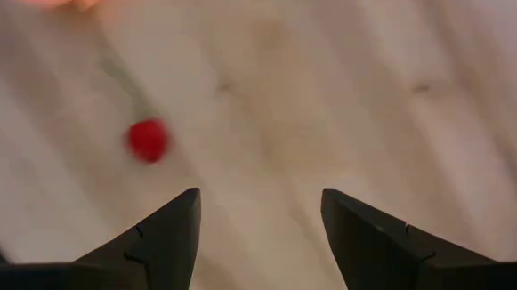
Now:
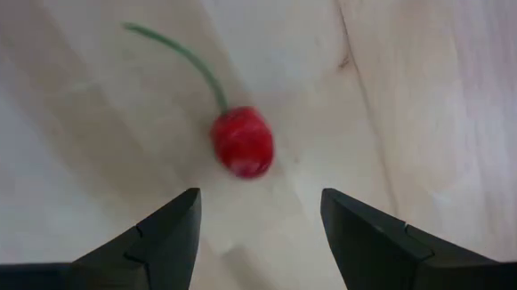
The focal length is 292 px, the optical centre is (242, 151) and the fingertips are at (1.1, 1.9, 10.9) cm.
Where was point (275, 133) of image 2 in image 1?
[178, 137]
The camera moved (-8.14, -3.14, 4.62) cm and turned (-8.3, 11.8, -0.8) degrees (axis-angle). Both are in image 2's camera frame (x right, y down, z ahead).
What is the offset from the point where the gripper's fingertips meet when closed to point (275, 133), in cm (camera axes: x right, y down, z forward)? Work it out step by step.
Match in image 1: (178, 137)
Lens distortion: small
Without the rotation = (178, 137) rotated by (8.3, -11.8, 0.8) degrees = (110, 90)
Shift in x = 110 - 275 = -165 px
Pixels from centre = 110 - 242 = -132 px
Depth = (focal length * move right - pixels from centre * move ahead) / shift = (292 * (-8.14) - (-132) * 4.62) / (-165) = (-2376.88 - (-609.84)) / (-165) = -1767.04 / (-165) = 10.7 cm
Right of the camera = (x - centre x) * depth / focal length = (275 - 242) * 10.7 / 292 = 1.2 cm
Down from the camera = (y - centre y) * depth / focal length = (133 - 151) * 10.7 / 292 = -0.7 cm
Offset = (right, down, depth) - fingertips = (1.2, -0.7, 10.7) - (1.1, 1.9, 10.9) = (0.1, -2.6, -0.2) cm
Between the fingers? no
